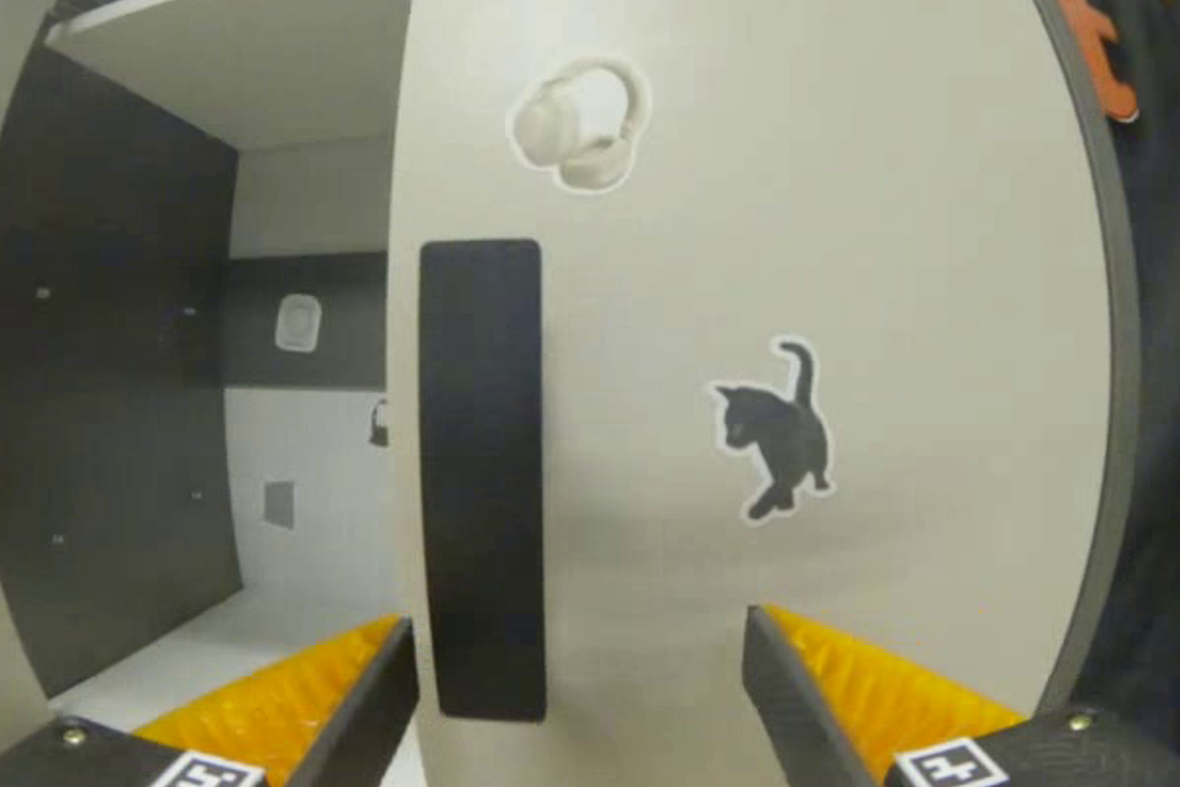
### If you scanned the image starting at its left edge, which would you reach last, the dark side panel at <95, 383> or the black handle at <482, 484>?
The black handle.

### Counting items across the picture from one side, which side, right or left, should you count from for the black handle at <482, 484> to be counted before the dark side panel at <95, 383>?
Right.

